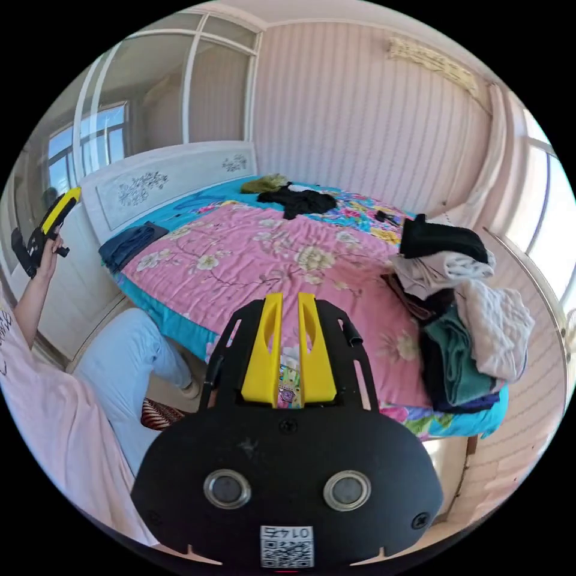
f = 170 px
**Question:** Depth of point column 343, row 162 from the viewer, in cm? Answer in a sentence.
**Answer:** The range from the camera to point column 343, row 162 is 152.6 centimetres.

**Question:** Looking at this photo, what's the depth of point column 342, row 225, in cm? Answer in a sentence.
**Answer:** In camera coordinates, point column 342, row 225 has a depth of 95.8 centimetres.

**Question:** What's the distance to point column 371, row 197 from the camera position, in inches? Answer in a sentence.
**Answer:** The distance from the camera to point column 371, row 197 is 65.1 inches.

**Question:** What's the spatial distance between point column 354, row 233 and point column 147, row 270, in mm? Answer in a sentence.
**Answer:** The distance separating point column 354, row 233 and point column 147, row 270 is roughly 1057 millimetres.

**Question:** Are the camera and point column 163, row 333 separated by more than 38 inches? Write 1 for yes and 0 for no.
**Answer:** 0

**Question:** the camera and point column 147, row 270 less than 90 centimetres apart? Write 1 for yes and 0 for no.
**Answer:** 1

